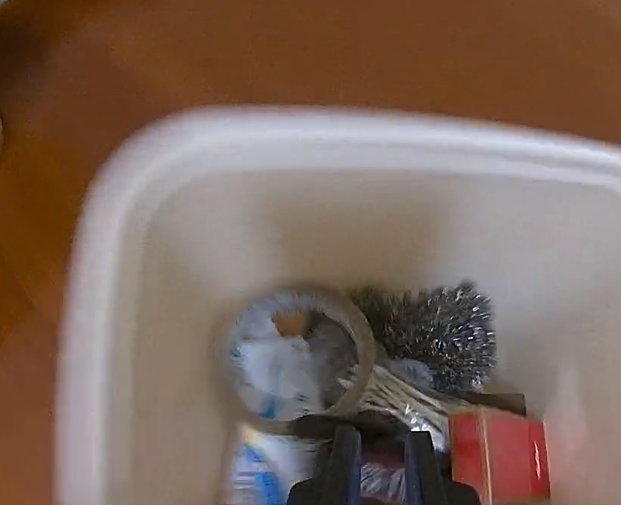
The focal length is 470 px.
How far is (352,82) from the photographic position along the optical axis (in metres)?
0.496

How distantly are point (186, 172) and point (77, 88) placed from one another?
1.544 ft

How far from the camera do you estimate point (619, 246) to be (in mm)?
157

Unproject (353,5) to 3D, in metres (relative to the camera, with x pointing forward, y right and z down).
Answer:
(0.555, 0.045, -0.333)

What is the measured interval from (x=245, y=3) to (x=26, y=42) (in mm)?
349

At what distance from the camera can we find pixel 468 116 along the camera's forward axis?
0.477 meters

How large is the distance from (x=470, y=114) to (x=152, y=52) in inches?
15.45

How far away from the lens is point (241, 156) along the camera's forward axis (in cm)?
15.7

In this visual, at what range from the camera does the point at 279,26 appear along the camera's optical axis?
0.537 m

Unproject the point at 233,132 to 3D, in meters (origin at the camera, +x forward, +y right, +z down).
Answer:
(0.153, -0.027, -0.041)

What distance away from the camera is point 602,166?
14.7cm

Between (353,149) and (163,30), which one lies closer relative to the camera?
(353,149)

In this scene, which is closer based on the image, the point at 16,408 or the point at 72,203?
the point at 16,408

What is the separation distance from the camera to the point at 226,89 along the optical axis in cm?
49.4

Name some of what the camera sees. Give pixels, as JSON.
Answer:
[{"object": "red box", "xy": [501, 458]}, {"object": "printed packet", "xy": [255, 473]}, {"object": "tape roll", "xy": [293, 345]}]

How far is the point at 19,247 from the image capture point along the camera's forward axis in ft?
1.390

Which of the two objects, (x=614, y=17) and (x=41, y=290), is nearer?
(x=41, y=290)

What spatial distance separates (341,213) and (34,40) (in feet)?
2.179
